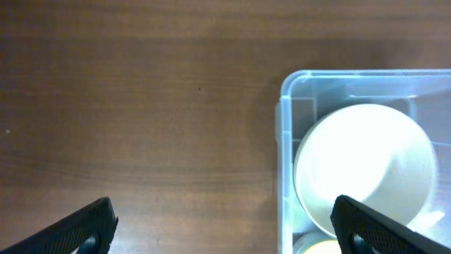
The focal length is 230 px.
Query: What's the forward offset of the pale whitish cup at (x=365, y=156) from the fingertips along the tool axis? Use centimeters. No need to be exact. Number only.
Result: 25
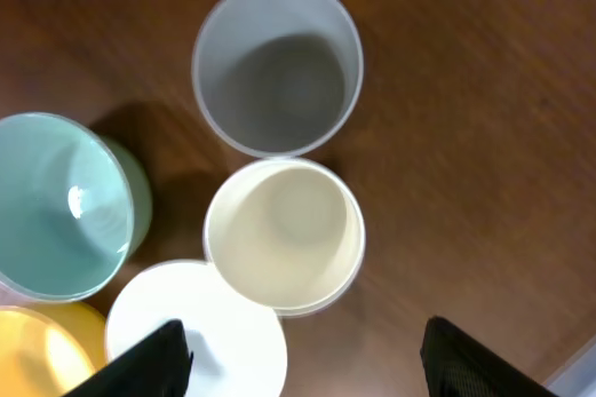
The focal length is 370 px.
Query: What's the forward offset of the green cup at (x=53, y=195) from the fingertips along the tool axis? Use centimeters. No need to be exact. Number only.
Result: 19
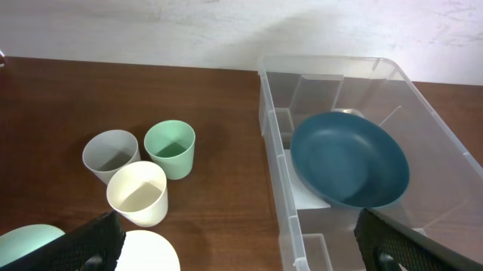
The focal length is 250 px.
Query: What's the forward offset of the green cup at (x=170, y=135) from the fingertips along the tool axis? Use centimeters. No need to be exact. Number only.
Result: 30
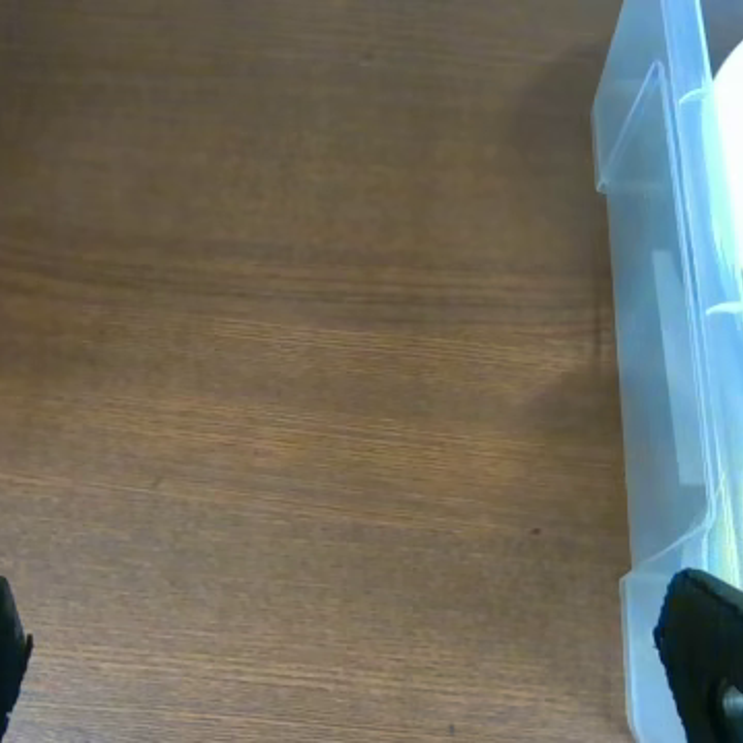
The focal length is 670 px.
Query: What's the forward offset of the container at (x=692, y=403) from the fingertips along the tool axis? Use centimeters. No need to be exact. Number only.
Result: 11
